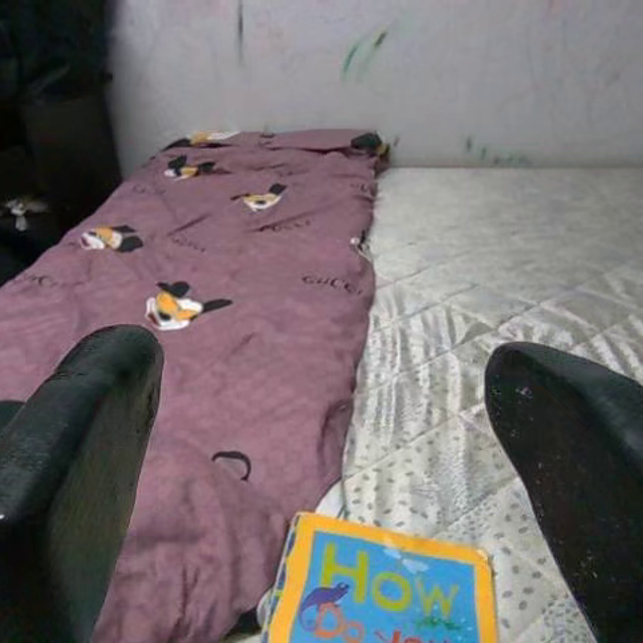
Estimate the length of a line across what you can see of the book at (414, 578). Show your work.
Physical span ≈ 17.1 cm
Edges: (279, 578), (492, 578)
Apparent span = 492 - 279 = 213 px
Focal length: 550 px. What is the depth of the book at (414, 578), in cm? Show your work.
Distance from the camera = focal length * physical span / apparent span = 550 * 17.1 / 213 = 44.2 cm
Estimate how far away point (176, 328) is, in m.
0.767
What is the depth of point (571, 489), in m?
0.076
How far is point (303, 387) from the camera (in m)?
0.617
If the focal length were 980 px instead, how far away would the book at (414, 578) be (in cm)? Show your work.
Distance from the camera = focal length * physical span / apparent span = 980 * 17.1 / 213 = 78.7 cm
